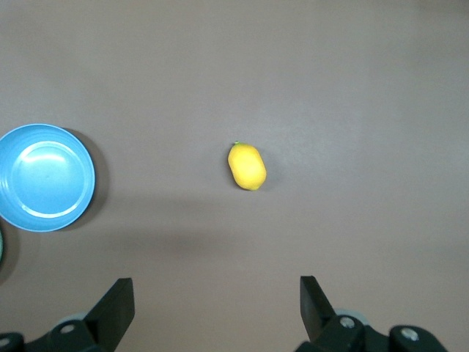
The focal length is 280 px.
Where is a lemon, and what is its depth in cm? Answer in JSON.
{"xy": [247, 166], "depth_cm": 49.4}
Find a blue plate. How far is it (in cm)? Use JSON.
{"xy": [46, 178], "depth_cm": 53.5}
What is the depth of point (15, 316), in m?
0.551
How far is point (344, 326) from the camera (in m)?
0.101
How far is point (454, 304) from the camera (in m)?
0.556
